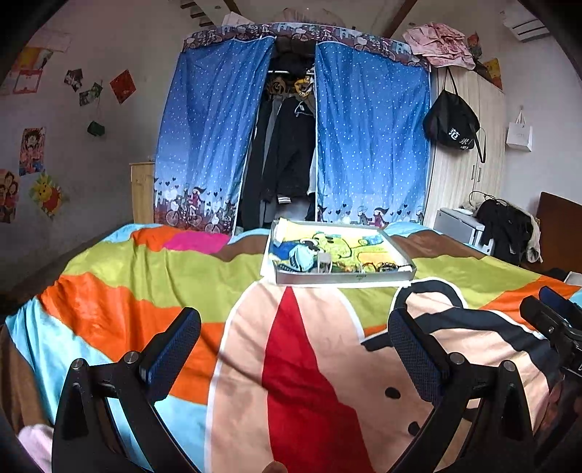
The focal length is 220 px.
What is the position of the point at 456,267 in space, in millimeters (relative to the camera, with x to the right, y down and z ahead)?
(495, 67, 538)

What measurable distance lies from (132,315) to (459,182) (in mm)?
1667

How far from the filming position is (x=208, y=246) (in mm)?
640

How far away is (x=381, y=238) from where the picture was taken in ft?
2.226

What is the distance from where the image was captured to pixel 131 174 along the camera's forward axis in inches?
53.24

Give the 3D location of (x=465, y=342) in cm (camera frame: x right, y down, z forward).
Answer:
(37.5, 20.9, 33.8)

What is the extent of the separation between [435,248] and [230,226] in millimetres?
1061

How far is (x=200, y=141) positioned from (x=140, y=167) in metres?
0.660

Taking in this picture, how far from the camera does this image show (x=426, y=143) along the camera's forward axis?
1030 millimetres

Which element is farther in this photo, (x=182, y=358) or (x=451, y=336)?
(x=451, y=336)

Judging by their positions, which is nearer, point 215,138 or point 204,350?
point 204,350

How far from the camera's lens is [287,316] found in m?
0.424

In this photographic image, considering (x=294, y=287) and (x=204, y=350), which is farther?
(x=294, y=287)

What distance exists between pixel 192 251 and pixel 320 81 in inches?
41.51

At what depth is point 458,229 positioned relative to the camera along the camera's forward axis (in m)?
0.941

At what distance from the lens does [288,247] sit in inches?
23.25

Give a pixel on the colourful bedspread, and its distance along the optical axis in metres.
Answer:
(145, 276), 0.458 metres

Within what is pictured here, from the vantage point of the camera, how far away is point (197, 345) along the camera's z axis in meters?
0.320

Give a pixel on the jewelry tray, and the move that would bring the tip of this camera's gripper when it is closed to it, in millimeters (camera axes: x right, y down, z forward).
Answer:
(342, 278), offset (107, 36, 335)
